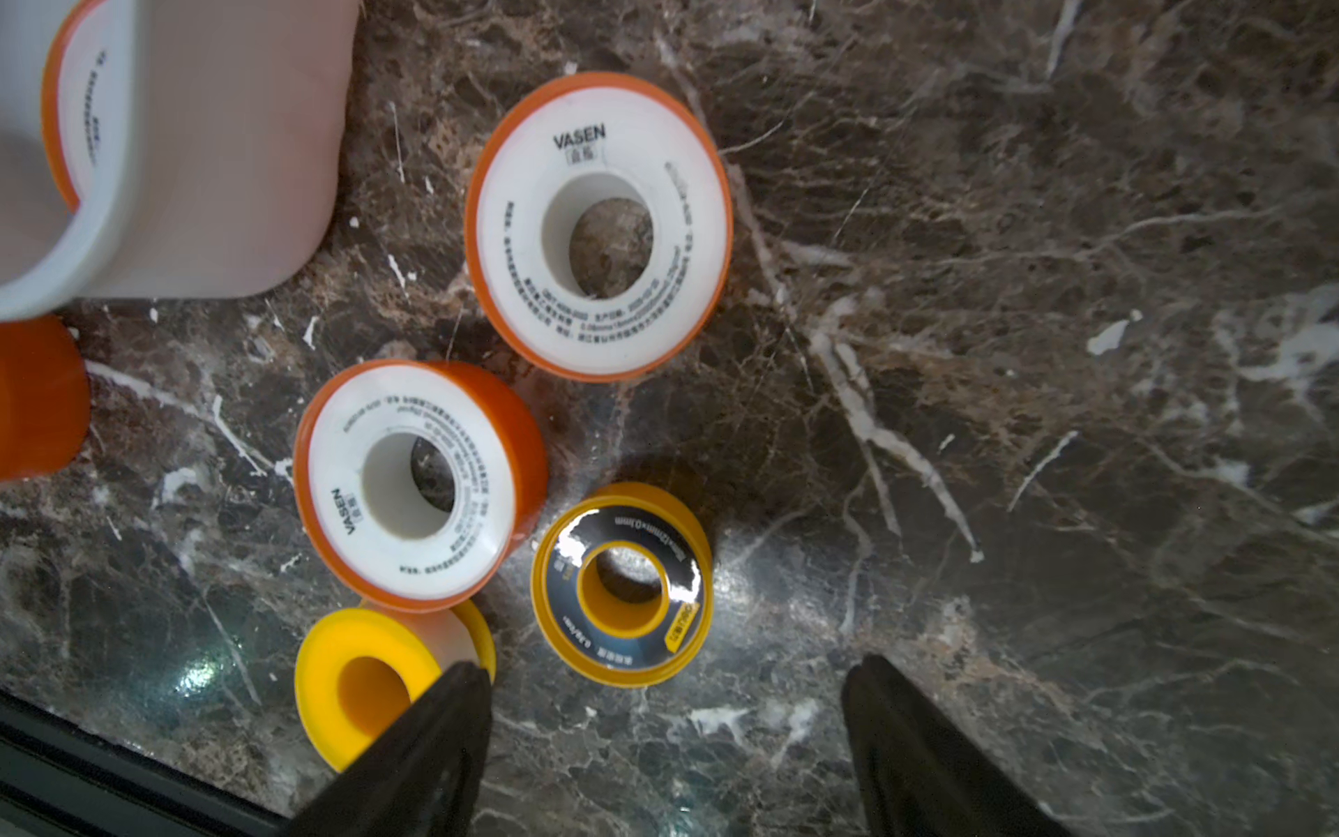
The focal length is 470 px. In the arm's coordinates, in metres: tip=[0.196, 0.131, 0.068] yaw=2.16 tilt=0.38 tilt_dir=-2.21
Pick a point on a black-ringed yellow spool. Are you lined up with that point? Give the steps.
Black-ringed yellow spool: pixel (630, 643)
Going straight down, the gripper lands at: (690, 582)
Gap right in the picture ~ -0.018 m
Gap up in the picture ~ -0.019 m
Picture right, in the arm's axes = (cos(yaw), sin(yaw)) = (cos(2.16), sin(2.16)) = (-0.556, 0.831)
Picture up, in the arm's axes = (-sin(yaw), cos(yaw)) = (-0.831, -0.556)
Move = gap right * picture right + gap up * picture up = -0.018 * (-0.556, 0.831) + (-0.019) * (-0.831, -0.556) = (0.026, -0.004) m
New position = tip + move = (0.196, 0.131) + (0.026, -0.004) = (0.222, 0.127) m
Distance to move = sqrt(0.026**2 + (-0.004)**2) = 0.026 m
Lined up (within 0.02 m)? 0.026 >= 0.02, so no
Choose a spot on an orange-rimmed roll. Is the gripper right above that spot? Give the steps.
Orange-rimmed roll: pixel (415, 556)
Going straight down, the gripper lands at: (690, 582)
Gap right in the picture ~ -0.083 m
Gap up in the picture ~ 0.005 m
Picture right, in the arm's axes = (cos(yaw), sin(yaw)) = (cos(2.16), sin(2.16)) = (-0.556, 0.831)
Picture up, in the arm's axes = (-sin(yaw), cos(yaw)) = (-0.831, -0.556)
Move = gap right * picture right + gap up * picture up = -0.083 * (-0.556, 0.831) + 0.005 * (-0.831, -0.556) = (0.042, -0.072) m
New position = tip + move = (0.196, 0.131) + (0.042, -0.072) = (0.238, 0.059) m
Distance to move = sqrt(0.042**2 + (-0.072)**2) = 0.083 m
Lined up (within 0.02 m)? 0.083 >= 0.02, so no
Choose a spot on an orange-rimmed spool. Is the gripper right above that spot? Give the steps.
Orange-rimmed spool: pixel (597, 137)
Going straight down, the gripper lands at: (690, 582)
Gap right in the picture ~ -0.024 m
Gap up in the picture ~ 0.115 m
Picture right, in the arm's axes = (cos(yaw), sin(yaw)) = (cos(2.16), sin(2.16)) = (-0.556, 0.831)
Picture up, in the arm's axes = (-sin(yaw), cos(yaw)) = (-0.831, -0.556)
Move = gap right * picture right + gap up * picture up = -0.024 * (-0.556, 0.831) + 0.115 * (-0.831, -0.556) = (-0.082, -0.084) m
New position = tip + move = (0.196, 0.131) + (-0.082, -0.084) = (0.114, 0.047) m
Distance to move = sqrt((-0.082)**2 + (-0.084)**2) = 0.117 m
Lined up (within 0.02 m)? 0.117 >= 0.02, so no
